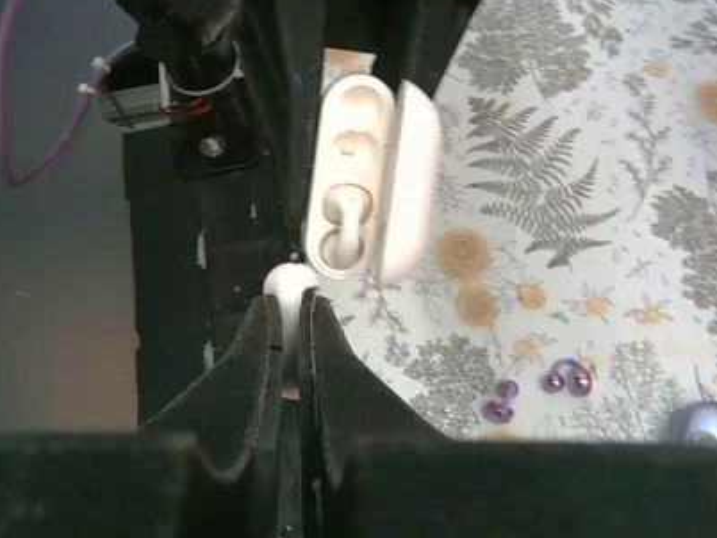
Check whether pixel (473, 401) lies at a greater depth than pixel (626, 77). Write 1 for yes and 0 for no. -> 0
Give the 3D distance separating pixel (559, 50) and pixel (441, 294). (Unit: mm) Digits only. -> 235
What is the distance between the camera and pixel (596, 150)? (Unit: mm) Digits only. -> 544
